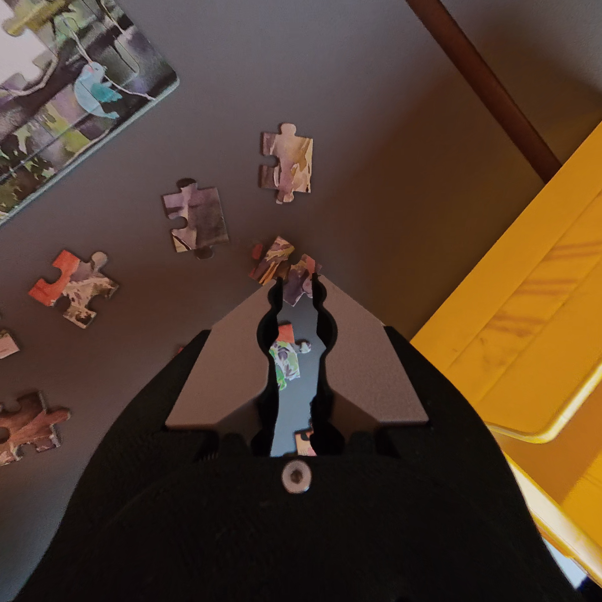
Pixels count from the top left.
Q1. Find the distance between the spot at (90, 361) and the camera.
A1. 14.7 centimeters

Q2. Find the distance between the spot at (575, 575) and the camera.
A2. 20.6 centimeters

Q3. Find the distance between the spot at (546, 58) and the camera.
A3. 18.2 centimeters

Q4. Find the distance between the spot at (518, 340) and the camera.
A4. 10.3 centimeters

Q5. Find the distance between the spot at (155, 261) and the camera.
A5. 15.0 centimeters

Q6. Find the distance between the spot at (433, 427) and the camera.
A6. 6.3 centimeters

